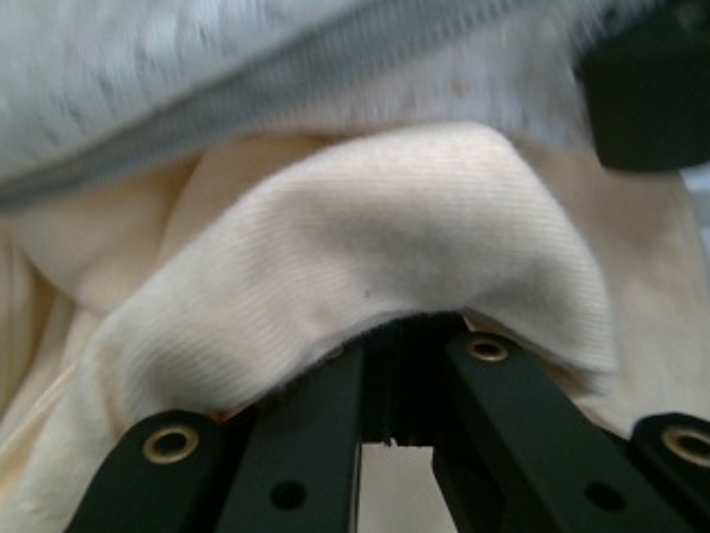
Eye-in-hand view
If you measured straight from pixel (194, 298) to pixel (227, 438) with a ruler, what would you get? Just about 0.019 meters.
Please determine how far apart pixel (478, 278) and pixel (378, 314) are. Somewhere around 0.015 meters.
depth of pixel (378, 314) It's about 0.072 meters away.
Pixel (668, 443) closer than 0.024 meters to the lens? No
What's the depth to pixel (478, 278)? About 0.071 meters from the camera.
At what distance from the camera does pixel (229, 336) appear? Depth: 0.063 meters.
